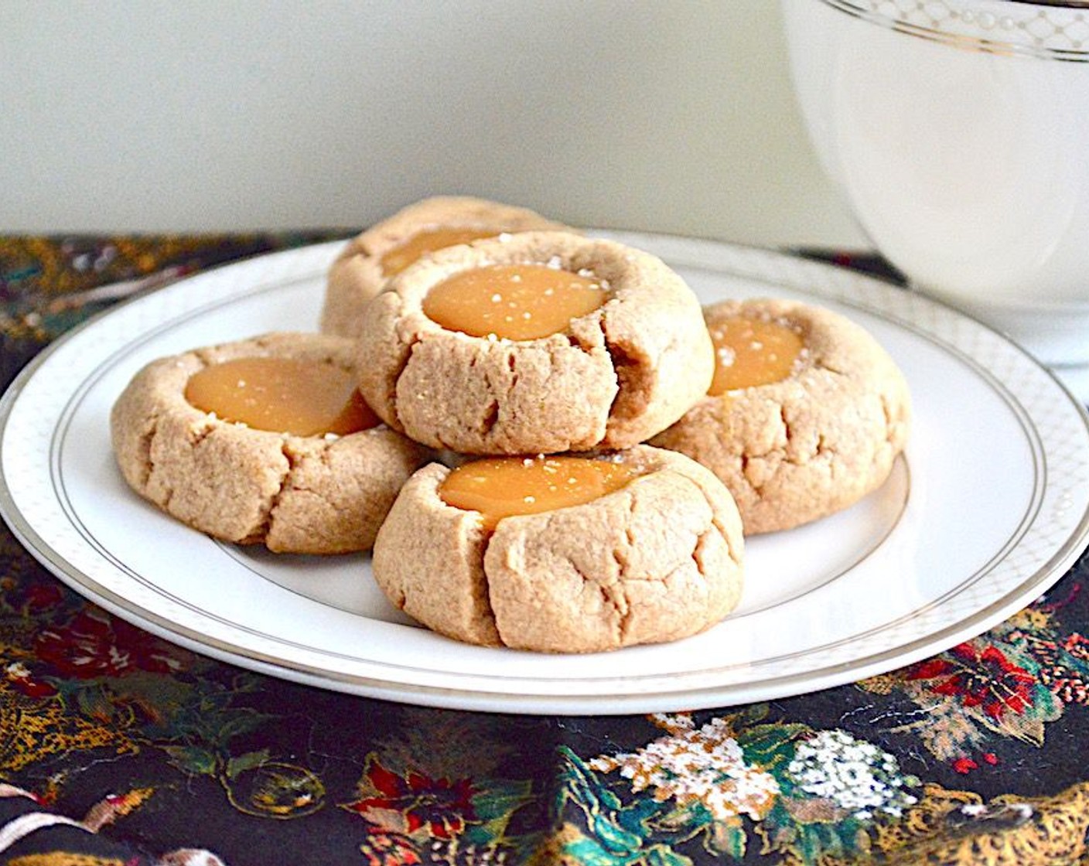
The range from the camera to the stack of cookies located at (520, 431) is 326 millimeters.
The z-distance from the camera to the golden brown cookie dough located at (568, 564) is 310 millimeters.
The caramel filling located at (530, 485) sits 323 millimeters from the camera.
